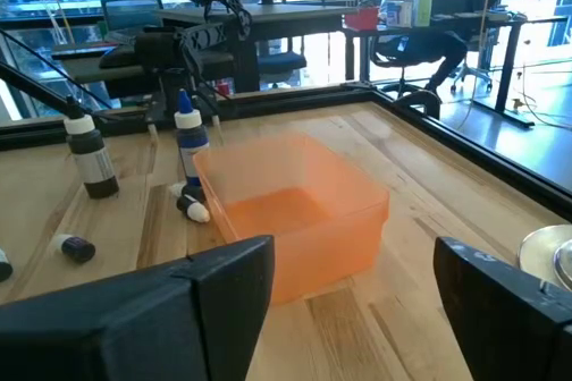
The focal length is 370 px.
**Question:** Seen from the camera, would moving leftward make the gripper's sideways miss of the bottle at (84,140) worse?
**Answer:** no

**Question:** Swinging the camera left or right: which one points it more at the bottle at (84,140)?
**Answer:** left

